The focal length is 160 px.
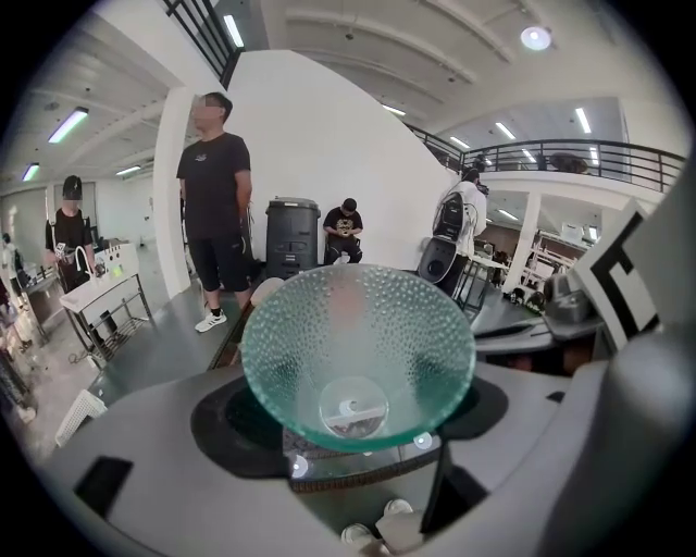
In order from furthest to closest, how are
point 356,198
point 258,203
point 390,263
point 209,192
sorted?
point 390,263, point 356,198, point 258,203, point 209,192

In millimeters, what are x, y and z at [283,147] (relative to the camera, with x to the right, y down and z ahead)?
(-902, -1768, 1785)

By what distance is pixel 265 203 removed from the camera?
2.01 meters

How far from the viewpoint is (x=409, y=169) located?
2.33 metres

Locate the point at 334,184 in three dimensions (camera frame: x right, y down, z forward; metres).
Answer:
(-0.224, -1.341, 2.157)

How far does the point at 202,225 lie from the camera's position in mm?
775

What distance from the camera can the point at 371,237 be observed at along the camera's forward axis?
8.552 ft

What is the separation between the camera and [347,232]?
2.19 m

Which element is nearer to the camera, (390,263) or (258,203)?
(258,203)

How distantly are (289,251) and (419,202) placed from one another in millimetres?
2303

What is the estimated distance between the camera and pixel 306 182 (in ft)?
6.72

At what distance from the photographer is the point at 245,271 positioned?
3.465ft

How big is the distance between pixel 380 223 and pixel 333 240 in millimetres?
898

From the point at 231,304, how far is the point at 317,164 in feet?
6.72

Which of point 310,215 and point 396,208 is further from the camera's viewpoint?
point 396,208

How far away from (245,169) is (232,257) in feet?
1.83

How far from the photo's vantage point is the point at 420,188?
8.219 feet

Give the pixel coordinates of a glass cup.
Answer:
(360, 336)

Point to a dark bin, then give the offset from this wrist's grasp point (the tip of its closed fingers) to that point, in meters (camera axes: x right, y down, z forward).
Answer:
(290, 234), offset (-0.631, -0.514, 1.535)
